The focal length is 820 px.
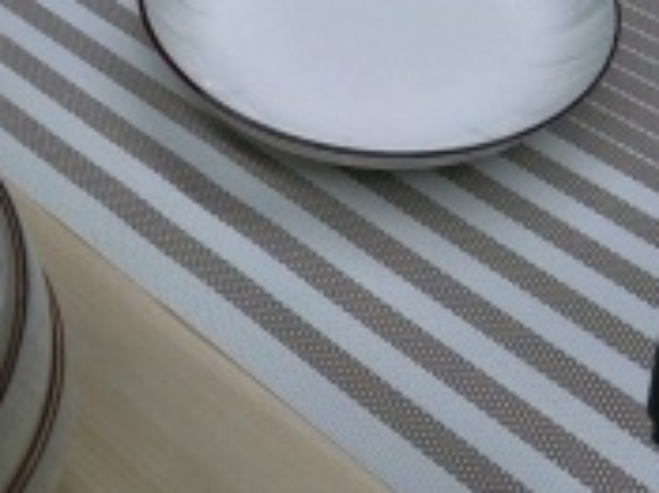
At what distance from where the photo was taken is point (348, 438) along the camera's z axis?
0.245 m

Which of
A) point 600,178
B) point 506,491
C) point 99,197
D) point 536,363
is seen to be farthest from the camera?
point 600,178

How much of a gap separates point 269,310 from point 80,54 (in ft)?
0.464

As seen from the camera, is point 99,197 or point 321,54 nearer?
point 99,197

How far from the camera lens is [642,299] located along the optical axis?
282mm

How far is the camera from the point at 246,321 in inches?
10.35

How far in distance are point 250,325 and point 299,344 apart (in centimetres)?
1.7

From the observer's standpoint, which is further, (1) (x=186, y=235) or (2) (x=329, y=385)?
(1) (x=186, y=235)

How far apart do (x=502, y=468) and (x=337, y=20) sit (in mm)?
188

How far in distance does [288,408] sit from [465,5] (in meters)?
0.192

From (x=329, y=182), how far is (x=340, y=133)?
19 millimetres

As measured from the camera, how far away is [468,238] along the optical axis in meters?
0.289

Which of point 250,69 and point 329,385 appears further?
point 250,69

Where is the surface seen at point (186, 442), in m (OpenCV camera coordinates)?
(-0.043, 0.058, 0.240)

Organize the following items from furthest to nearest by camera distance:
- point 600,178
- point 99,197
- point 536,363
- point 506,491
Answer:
point 600,178
point 99,197
point 536,363
point 506,491

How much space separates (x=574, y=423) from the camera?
25.5 cm

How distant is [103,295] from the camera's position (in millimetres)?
264

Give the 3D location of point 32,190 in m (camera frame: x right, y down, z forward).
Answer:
(-0.107, -0.020, 0.285)

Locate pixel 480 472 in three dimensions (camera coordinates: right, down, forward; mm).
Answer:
(43, 65, 243)

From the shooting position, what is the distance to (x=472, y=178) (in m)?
0.305

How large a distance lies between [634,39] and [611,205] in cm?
9.3

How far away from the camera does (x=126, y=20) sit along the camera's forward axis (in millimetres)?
337

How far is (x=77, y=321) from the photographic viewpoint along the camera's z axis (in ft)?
0.846
